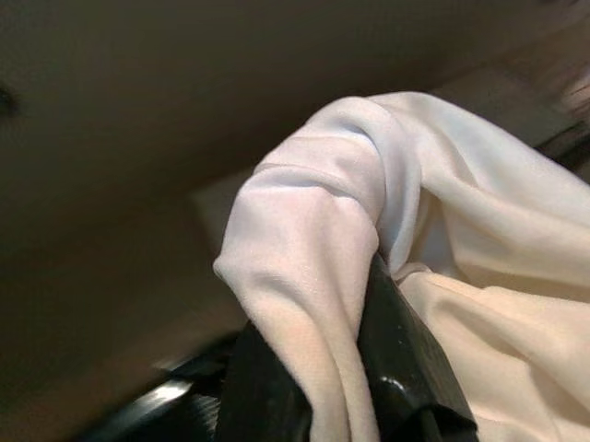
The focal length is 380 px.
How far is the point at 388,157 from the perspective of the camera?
94 mm

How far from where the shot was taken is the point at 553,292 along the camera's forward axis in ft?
0.318

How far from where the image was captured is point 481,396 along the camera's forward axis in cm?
8.4

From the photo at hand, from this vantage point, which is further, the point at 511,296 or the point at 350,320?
the point at 511,296

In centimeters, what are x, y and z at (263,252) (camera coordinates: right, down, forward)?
(-0.6, 0.5, 6.4)

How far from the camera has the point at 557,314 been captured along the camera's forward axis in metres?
0.088

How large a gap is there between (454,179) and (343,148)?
3.2cm

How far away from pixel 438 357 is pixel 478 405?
35 millimetres

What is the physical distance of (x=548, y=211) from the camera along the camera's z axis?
3.74 inches

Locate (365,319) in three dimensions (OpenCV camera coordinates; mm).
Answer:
(11, 17, 63)

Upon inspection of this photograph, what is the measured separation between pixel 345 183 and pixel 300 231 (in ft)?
0.064

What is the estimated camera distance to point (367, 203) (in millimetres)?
85

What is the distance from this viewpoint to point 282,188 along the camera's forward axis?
77 mm

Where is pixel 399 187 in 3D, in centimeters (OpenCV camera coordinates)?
(2.6, -0.9, 9.5)

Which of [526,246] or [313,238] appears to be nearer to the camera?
[313,238]

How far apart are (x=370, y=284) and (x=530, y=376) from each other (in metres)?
0.048

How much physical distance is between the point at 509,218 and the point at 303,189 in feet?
0.181

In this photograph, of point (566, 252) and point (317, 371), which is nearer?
point (317, 371)

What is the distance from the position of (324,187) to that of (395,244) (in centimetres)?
2.6

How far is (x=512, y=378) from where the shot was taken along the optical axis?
0.083 m

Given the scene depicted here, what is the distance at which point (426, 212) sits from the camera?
0.326ft
